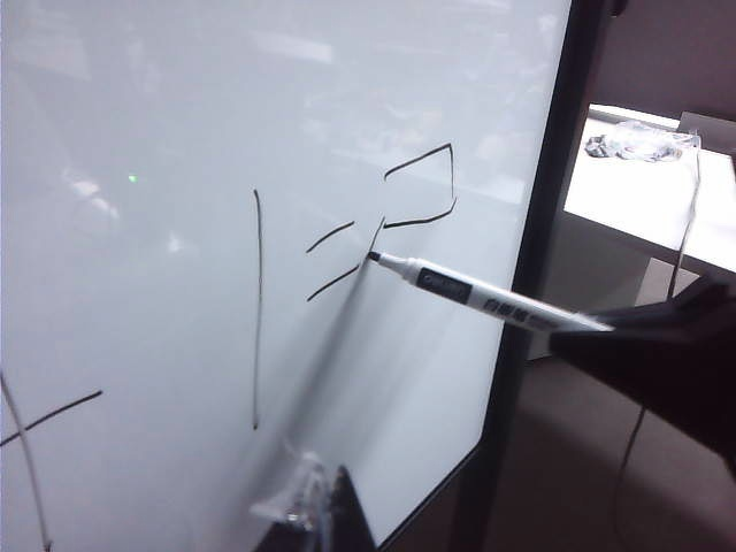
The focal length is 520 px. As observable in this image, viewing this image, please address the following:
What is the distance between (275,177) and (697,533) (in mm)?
1421

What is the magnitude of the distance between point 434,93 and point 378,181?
57 mm

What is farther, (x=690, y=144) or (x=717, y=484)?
(x=717, y=484)

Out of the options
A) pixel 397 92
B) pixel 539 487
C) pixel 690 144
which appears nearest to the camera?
pixel 397 92

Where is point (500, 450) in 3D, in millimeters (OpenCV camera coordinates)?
(139, 195, 591)

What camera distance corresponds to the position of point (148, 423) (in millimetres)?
216

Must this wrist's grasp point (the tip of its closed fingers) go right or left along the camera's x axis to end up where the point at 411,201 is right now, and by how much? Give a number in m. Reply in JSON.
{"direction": "right", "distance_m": 0.028}

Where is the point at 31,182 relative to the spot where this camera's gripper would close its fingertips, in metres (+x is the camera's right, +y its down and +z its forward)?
(-0.090, -0.065, 0.056)

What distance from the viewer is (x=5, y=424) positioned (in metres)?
0.171

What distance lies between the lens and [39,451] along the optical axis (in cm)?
18.4

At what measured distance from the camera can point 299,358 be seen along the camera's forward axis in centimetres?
27.5

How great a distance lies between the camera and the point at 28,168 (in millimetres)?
149

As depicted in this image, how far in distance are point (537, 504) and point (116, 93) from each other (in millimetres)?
1346

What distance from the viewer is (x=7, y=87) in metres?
0.137

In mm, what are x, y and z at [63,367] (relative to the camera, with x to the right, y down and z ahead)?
(-107, 31, 179)

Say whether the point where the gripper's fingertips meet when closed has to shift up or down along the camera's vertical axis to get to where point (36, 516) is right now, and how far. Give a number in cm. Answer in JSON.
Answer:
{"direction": "down", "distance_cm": 5.1}

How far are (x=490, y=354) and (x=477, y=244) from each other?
15.1 cm

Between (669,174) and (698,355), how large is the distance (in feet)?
3.224

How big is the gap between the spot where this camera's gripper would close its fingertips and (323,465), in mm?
256

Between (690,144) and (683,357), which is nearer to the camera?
(683,357)

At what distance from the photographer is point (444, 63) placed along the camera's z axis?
0.276 m

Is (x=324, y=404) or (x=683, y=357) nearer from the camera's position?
(x=683, y=357)

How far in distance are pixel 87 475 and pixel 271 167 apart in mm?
141

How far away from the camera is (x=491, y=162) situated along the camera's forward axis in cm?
35.5

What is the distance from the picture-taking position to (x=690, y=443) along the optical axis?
1.446 metres

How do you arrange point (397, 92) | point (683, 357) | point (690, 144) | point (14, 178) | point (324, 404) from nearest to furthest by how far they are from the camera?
point (14, 178), point (683, 357), point (397, 92), point (324, 404), point (690, 144)

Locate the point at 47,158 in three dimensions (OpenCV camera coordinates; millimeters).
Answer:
(-95, -34, 151)
